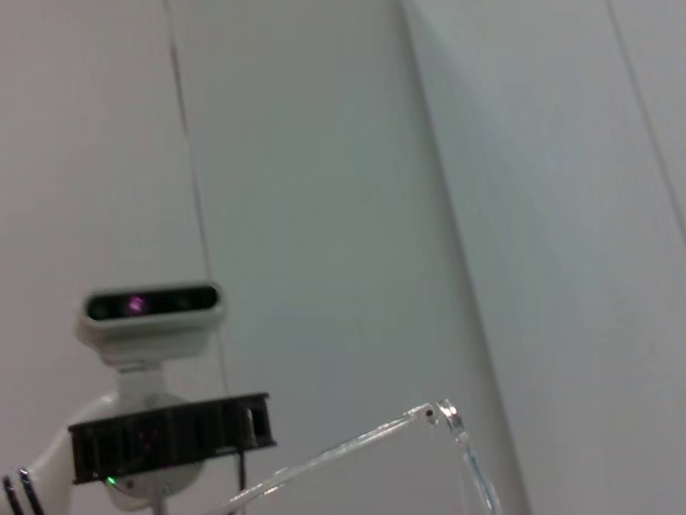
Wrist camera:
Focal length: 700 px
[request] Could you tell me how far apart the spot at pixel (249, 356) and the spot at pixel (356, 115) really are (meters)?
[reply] 0.368 meters
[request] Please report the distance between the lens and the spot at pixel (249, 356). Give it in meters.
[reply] 0.896 meters
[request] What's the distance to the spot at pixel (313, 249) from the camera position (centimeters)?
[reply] 94.4 centimeters
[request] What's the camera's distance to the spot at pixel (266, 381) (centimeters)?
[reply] 89.5 centimeters
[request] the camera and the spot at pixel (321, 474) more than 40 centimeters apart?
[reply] yes
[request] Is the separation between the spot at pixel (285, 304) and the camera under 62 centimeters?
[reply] no
